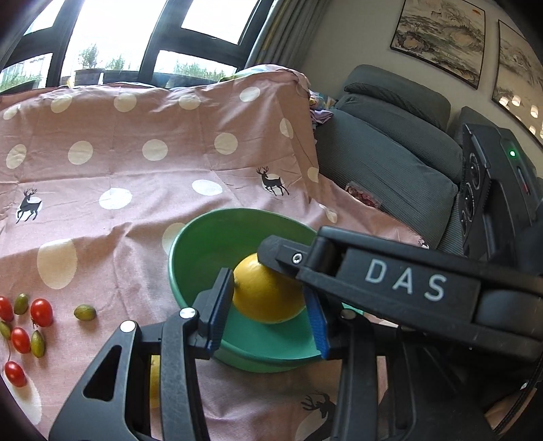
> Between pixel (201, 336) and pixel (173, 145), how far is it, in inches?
My estimate is 19.9 in.
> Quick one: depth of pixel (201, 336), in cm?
Close to 6.8 cm.
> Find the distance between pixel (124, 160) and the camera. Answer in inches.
About 14.2 in.
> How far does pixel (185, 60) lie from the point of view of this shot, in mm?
I'd say 875 mm.
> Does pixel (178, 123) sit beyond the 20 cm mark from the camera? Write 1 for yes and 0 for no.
1
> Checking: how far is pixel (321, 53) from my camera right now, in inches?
Close to 39.5 in.
